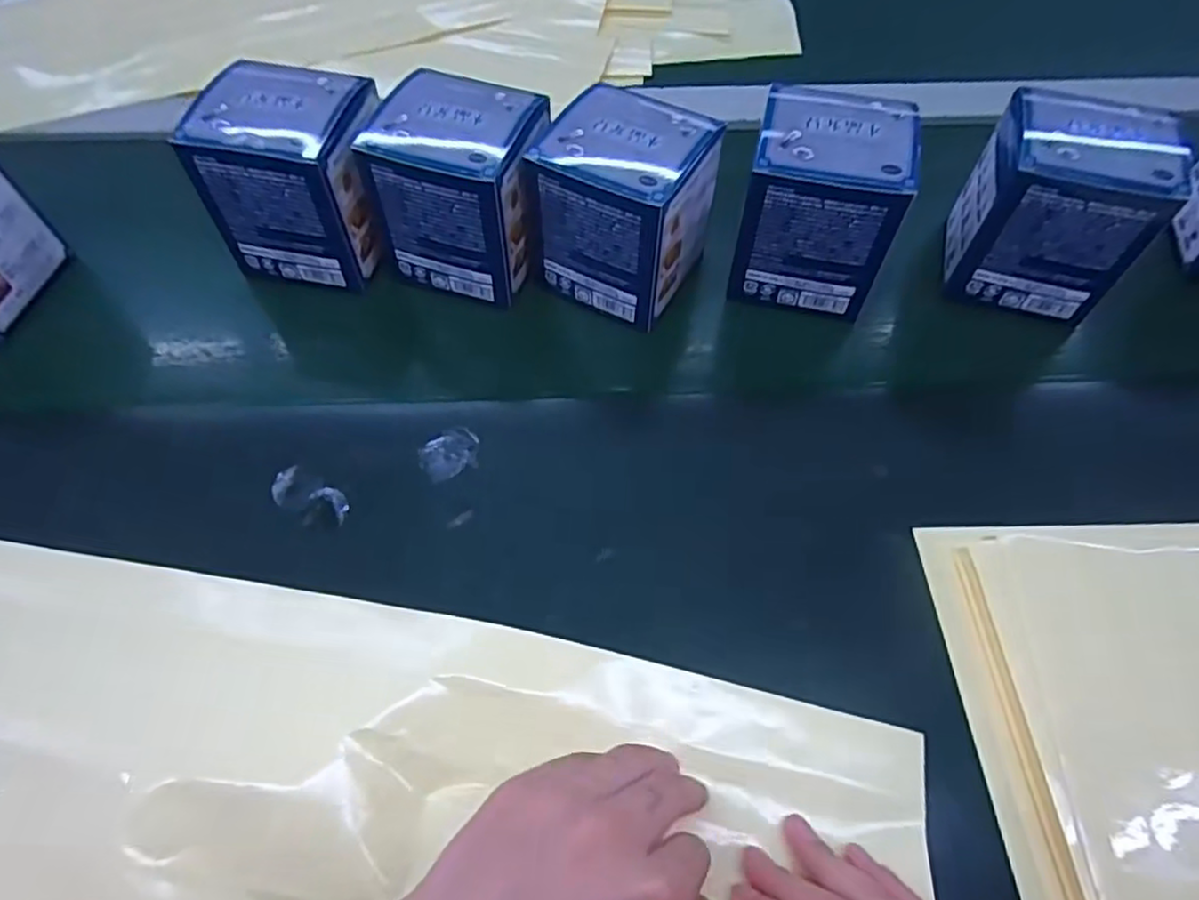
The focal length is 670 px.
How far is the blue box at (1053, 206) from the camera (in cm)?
38.6
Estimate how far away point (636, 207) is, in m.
0.34
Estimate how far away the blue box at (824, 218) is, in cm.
38.7
